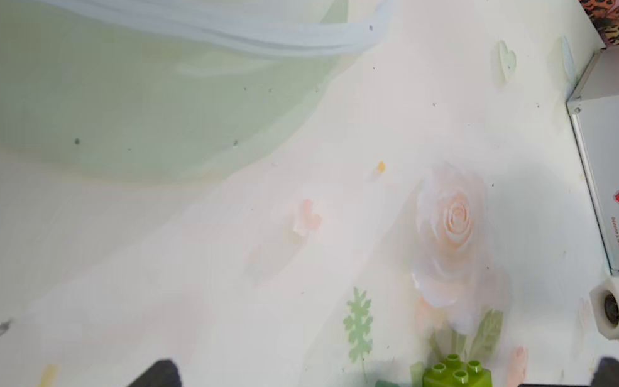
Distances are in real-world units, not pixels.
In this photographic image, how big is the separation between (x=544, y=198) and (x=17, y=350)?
40.8 cm

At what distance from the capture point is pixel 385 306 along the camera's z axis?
25.4cm

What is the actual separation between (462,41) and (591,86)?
25.2 centimetres

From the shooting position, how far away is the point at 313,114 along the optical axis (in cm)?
22.2

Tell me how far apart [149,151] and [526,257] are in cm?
33.2

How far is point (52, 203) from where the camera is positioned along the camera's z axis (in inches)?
6.27

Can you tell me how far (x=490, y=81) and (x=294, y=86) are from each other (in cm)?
20.6

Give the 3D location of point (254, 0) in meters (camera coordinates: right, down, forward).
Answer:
(-0.025, -0.087, 0.202)

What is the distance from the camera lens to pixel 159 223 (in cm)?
17.9

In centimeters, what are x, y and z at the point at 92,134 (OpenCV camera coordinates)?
(-7.4, -2.1, 16.5)

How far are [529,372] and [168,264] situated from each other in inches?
13.15

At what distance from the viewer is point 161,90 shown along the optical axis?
0.585 ft

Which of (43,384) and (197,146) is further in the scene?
(197,146)

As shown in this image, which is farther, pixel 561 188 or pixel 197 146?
pixel 561 188

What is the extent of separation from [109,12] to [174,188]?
65 millimetres

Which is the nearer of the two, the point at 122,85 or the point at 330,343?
the point at 122,85

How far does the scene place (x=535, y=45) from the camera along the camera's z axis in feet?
1.285

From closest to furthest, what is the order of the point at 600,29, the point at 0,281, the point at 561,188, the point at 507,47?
the point at 0,281, the point at 507,47, the point at 561,188, the point at 600,29

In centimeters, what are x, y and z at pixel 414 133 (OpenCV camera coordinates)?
(7.0, -3.8, 27.2)

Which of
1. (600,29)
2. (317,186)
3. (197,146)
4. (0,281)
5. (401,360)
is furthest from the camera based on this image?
(600,29)

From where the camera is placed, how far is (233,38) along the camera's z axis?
0.641 ft

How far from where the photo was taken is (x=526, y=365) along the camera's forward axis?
0.363 m

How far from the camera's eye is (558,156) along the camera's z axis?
424 millimetres
